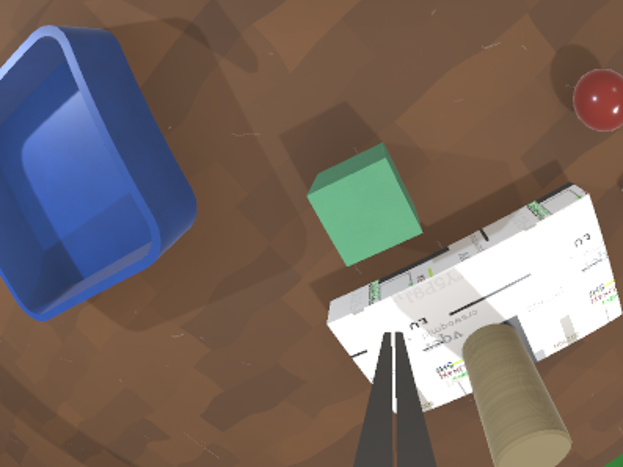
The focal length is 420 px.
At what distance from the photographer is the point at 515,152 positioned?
21.1cm

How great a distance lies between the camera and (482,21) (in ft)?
0.610

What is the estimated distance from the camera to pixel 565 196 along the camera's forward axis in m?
0.201

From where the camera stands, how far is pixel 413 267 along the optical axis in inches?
9.44

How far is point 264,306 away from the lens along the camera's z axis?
0.272 metres

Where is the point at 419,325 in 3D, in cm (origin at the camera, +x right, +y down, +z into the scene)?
(6.1, 5.4, 23.1)

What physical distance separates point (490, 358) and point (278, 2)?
8.76 inches

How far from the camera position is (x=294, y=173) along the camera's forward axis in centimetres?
23.4

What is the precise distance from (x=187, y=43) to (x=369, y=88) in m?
0.108

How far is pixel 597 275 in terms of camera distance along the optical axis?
204 mm

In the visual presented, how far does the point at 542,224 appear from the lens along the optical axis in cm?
19.8

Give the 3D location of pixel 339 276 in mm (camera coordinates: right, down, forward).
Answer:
(17, 27, 255)
